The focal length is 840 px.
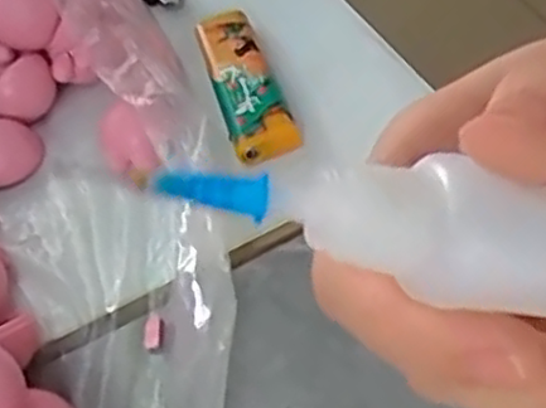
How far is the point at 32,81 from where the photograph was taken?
1.065 ft

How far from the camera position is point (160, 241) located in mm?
283

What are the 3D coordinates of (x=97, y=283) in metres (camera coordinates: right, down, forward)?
(-0.057, 0.026, 0.275)

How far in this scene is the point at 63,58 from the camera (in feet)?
1.06

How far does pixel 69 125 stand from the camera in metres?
0.33

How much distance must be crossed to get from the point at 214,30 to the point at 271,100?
0.164 ft

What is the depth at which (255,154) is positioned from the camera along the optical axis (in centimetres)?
29.5

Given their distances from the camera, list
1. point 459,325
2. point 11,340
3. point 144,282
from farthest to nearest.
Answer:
point 144,282
point 11,340
point 459,325

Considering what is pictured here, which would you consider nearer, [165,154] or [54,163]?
[165,154]

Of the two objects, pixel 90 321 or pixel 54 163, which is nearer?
pixel 90 321

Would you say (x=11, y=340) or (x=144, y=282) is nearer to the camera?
(x=11, y=340)

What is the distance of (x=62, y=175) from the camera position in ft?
1.03

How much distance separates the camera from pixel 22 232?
0.30 meters

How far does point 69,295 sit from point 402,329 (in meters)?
0.17

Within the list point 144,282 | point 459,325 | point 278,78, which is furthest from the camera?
point 278,78

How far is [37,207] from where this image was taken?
306mm

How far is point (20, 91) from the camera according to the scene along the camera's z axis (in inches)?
12.74

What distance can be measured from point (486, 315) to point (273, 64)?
0.21 metres

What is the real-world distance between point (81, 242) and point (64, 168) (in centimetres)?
4.1

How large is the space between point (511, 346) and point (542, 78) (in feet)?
0.14

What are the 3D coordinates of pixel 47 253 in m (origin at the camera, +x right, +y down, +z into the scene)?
(-0.077, 0.017, 0.289)

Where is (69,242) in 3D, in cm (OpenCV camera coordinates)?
(-6.9, 1.3, 29.0)
